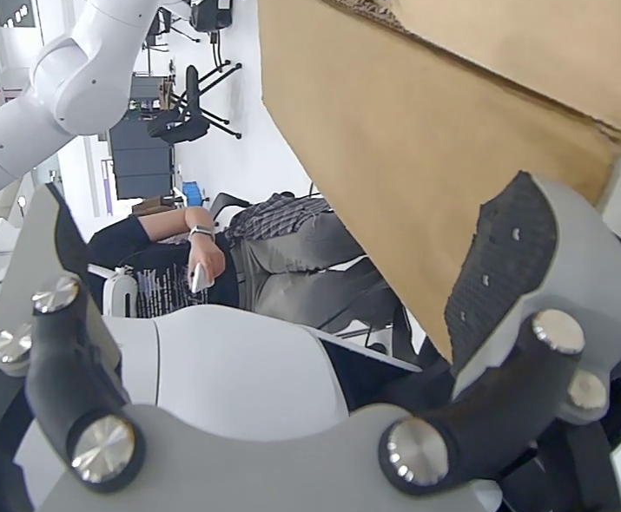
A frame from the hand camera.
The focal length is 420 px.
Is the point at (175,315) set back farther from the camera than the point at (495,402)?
Yes.
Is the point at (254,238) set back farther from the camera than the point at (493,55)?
Yes.
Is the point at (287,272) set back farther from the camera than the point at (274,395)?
Yes.
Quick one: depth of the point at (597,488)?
Approximately 7.8 centimetres.
